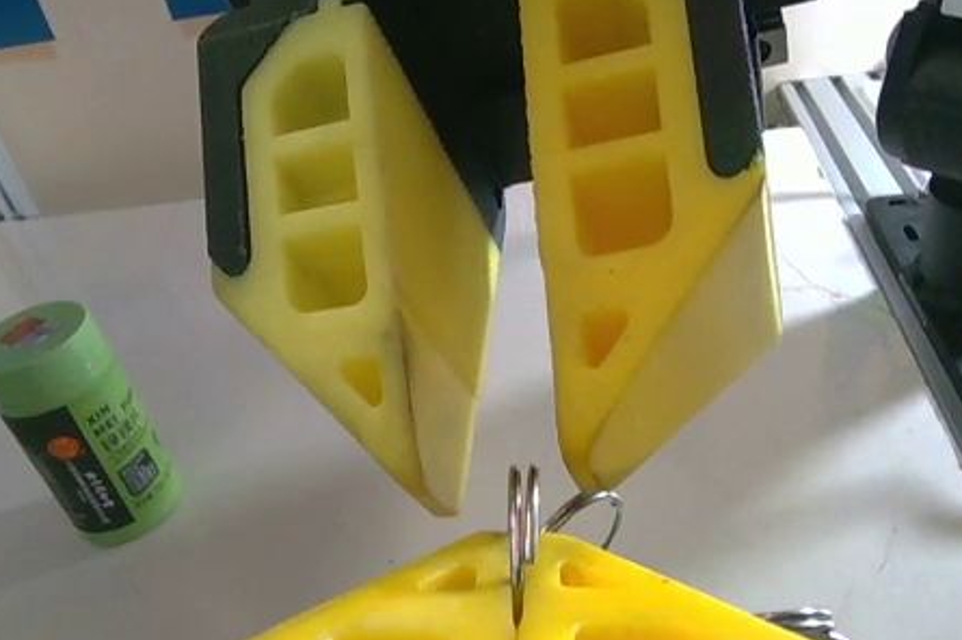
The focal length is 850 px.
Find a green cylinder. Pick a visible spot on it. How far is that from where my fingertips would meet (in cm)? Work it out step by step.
Where the fingertips would meet: at (521, 581), depth ≈ 9.4 cm
Green cylinder: at (46, 368), depth ≈ 34.2 cm
Ahead = object depth − fingertip depth = 34.2 − 9.4 = 24.8 cm
Right of the fingertips ≈ -18.8 cm
Down from the fingertips ≈ 0.7 cm
Distance = √(ahead² + right² + down²) = √(24.8² + (-18.8)² + 0.7²) = 31.1 cm
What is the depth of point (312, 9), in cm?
11.3
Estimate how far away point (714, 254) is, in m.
0.091
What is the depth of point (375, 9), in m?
0.114
